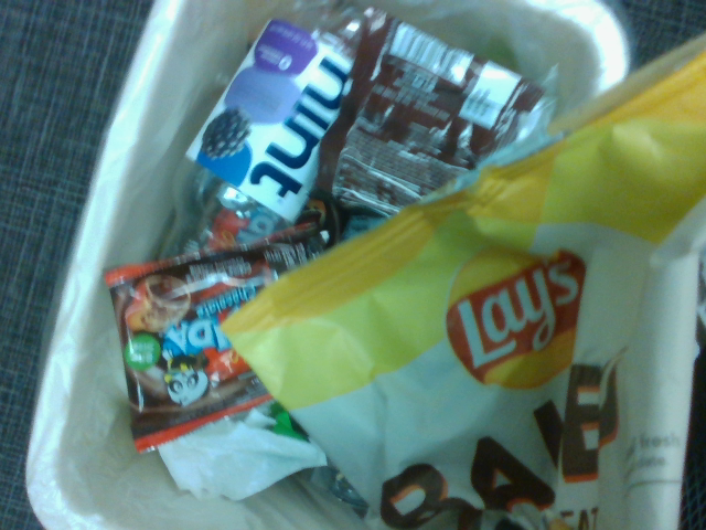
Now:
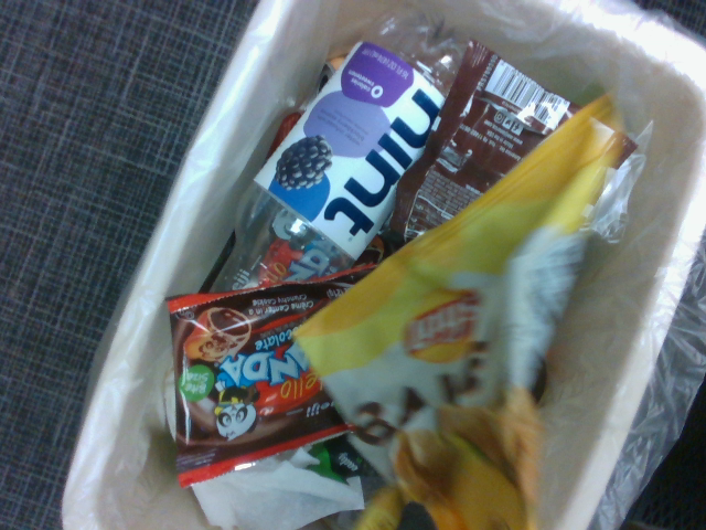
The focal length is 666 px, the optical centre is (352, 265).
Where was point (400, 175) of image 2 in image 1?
[321, 136]
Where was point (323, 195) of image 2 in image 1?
[246, 162]
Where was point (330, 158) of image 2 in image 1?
[249, 126]
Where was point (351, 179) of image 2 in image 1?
[271, 144]
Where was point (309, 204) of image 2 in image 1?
[234, 171]
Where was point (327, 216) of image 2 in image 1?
[252, 181]
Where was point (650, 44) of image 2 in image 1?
out of view
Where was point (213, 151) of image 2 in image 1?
[132, 126]
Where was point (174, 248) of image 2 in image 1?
[104, 221]
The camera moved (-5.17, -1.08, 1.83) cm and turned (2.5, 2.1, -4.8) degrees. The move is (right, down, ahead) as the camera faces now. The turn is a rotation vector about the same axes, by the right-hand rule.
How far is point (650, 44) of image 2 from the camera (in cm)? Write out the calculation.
Match in image 1: out of view, so can't triangulate
Estimated depth ≈ 33.4 cm
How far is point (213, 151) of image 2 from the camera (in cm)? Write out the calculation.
Match in image 1: (132, 126)
Lens distortion: small
Corrected for the turn = (132, 126) rotated by (-2.5, -2.1, 4.8) degrees = (118, 136)
Disparity in x = 118 - 213 = -95 px
Pixels from centre = 118 - 352 = -234 px
Depth = (focal length * move right - pixels from centre * move ahead) / disparity = (666 * (-5.17) - (-234) * 1.83) / (-95) = (-3443.22 - (-428.22)) / (-95) = -3015 / (-95) = 31.7 cm
